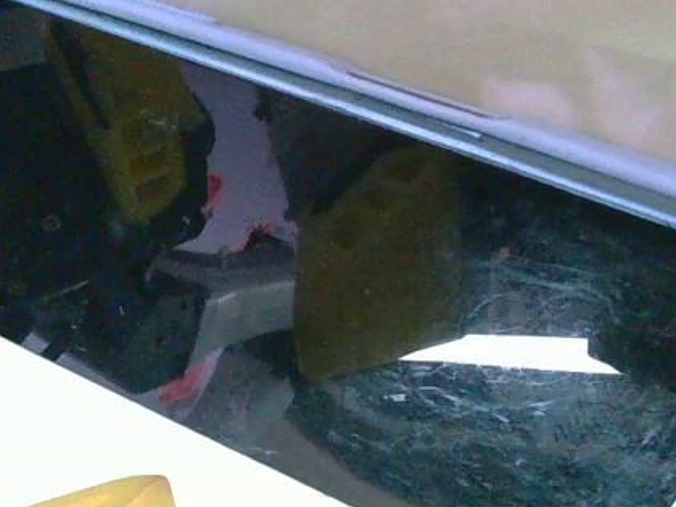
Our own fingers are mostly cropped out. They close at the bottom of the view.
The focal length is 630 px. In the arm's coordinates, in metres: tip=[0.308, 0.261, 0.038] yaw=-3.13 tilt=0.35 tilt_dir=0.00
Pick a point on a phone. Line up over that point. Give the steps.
Phone: at (380, 272)
Going straight down, the gripper lands at: (450, 448)
Offset right in the image ≈ -0.011 m
Offset up in the image ≈ 0.030 m
Image right, in the arm's axes = (cos(yaw), sin(yaw)) = (cos(-3.13), sin(-3.13)) = (-1.000, -0.012)
Image up, in the arm's axes = (-sin(yaw), cos(yaw)) = (0.012, -1.000)
Move = offset right × image right + offset up × image up = -0.011 × (-1.000, -0.012) + 0.030 × (0.012, -1.000) = (0.011, -0.030) m
Target = tip + move = (0.308, 0.261) + (0.011, -0.030) = (0.319, 0.231) m
Length of the move = √(0.011² + (-0.030)²) = 0.032 m
Already lined up (within 0.02 m)? 0.032 ≥ 0.02, so no
